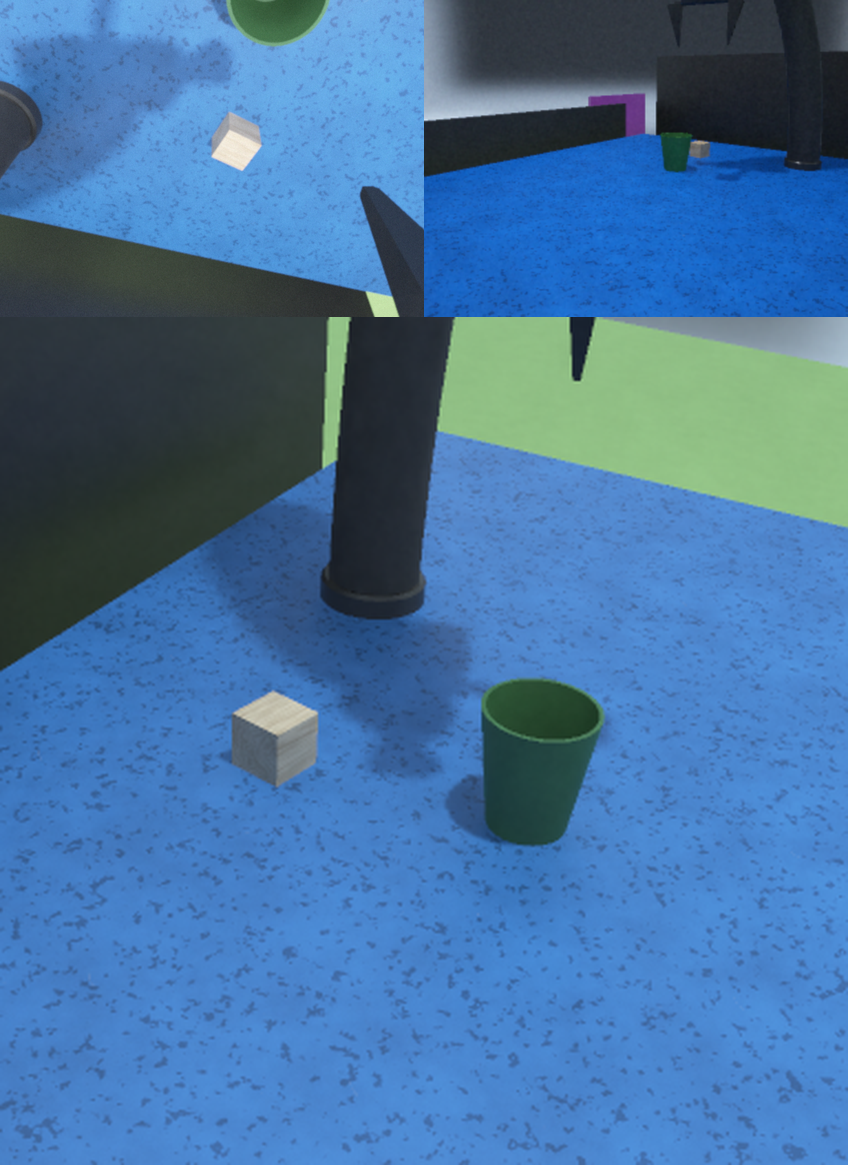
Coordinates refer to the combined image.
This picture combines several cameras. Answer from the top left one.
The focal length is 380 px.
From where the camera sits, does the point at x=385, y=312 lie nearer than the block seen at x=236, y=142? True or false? False.
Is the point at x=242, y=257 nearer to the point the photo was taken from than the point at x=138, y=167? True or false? False.
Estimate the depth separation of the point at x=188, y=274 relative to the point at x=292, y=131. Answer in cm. Around 23.0 centimetres.
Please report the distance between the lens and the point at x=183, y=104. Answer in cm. Around 43.1 centimetres.
